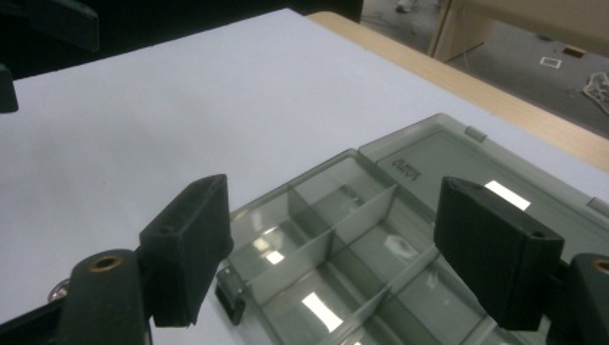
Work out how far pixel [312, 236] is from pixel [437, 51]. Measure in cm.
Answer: Roughly 172.9 cm in a straight line.
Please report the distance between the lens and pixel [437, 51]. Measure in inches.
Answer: I'd say 65.2 in.
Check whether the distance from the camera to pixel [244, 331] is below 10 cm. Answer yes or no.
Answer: No.
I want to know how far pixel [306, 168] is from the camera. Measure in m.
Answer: Depth: 0.295 m.
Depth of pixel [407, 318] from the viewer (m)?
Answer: 0.174 m from the camera.
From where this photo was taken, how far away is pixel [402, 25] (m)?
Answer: Estimated at 2.168 m.
